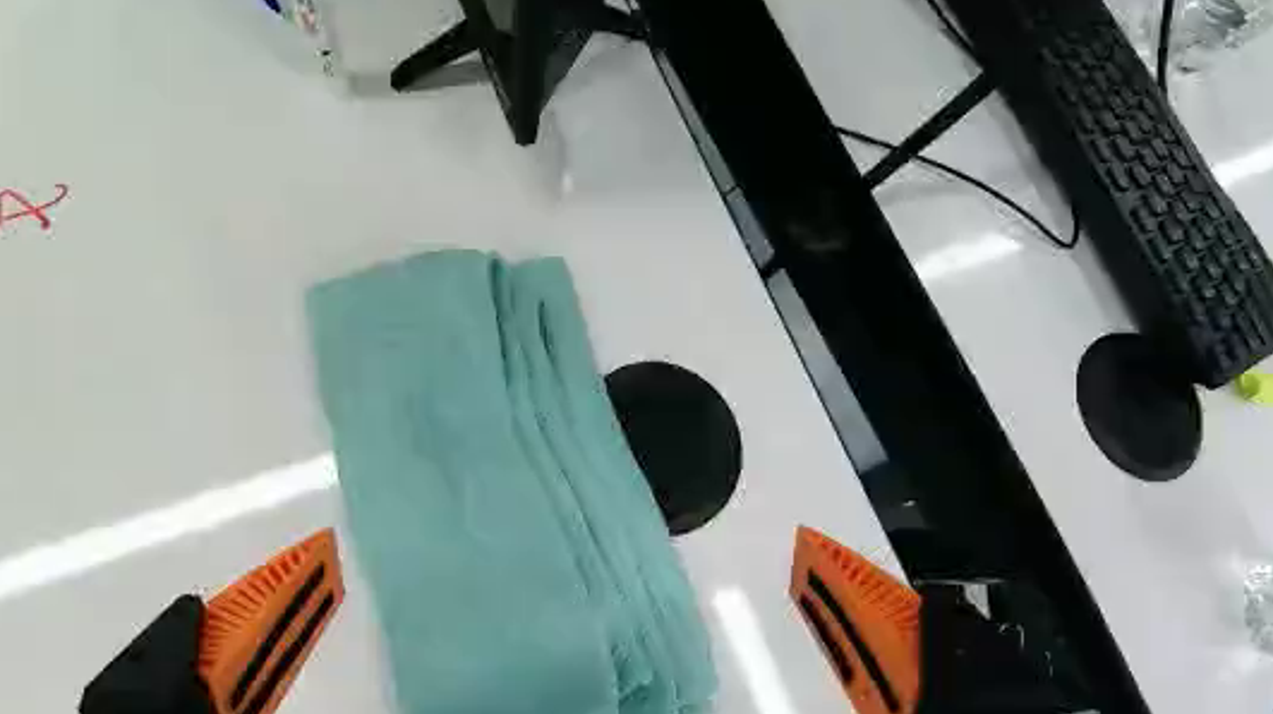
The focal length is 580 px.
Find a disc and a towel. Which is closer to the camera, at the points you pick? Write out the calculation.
Disc: at (686, 451), depth ≈ 29.6 cm
Towel: at (461, 535), depth ≈ 25.4 cm
Compare the depths: 25.4 < 29.6
Answer: towel
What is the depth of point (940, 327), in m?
0.33
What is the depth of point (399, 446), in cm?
26.1
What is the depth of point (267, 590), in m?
0.14
